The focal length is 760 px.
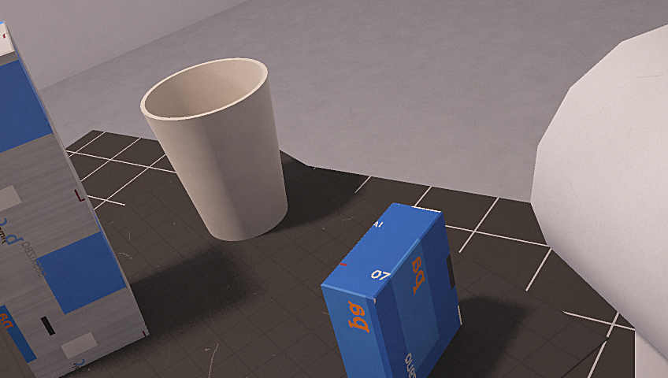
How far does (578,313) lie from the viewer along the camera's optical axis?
1.417 feet

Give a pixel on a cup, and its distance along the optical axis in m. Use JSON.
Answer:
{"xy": [222, 144], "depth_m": 0.509}

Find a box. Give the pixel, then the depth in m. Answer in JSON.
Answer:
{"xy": [395, 296], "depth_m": 0.370}

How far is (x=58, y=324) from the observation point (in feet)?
1.521

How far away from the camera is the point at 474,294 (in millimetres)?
462

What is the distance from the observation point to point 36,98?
1.320ft

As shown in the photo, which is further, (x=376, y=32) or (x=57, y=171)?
(x=376, y=32)

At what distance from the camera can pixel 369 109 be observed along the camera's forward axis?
7.096 feet

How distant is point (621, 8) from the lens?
2366 millimetres

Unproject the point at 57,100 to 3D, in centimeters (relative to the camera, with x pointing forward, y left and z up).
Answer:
(275.1, 100.0, 32.1)

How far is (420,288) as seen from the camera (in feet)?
1.284

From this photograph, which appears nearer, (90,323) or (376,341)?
(376,341)

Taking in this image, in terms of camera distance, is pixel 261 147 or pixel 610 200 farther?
pixel 261 147

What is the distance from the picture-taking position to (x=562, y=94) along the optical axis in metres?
1.999

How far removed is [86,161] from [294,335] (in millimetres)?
362

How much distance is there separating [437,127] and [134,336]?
1.580 metres

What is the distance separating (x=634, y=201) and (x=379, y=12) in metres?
2.657

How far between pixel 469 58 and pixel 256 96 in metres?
1.879

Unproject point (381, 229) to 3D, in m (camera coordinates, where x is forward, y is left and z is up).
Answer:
(0.397, -0.025, -0.021)
